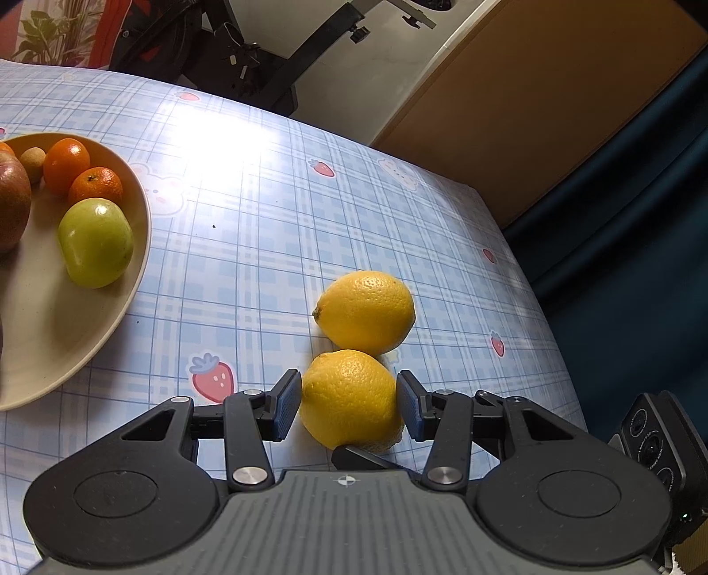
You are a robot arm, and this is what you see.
From where the picture was taken, the green fruit located at (95, 241) is about 124 millimeters away.
Measured from the camera, the table located at (244, 265) is 218 millimeters away.
Point (151, 77) and point (296, 477) differ in depth, and the closer of them is point (296, 477).
The offset in depth of point (200, 68) relative to point (311, 215) is 484 millimeters.
In this photo, of point (112, 219) and point (358, 186), the more distant one is point (358, 186).
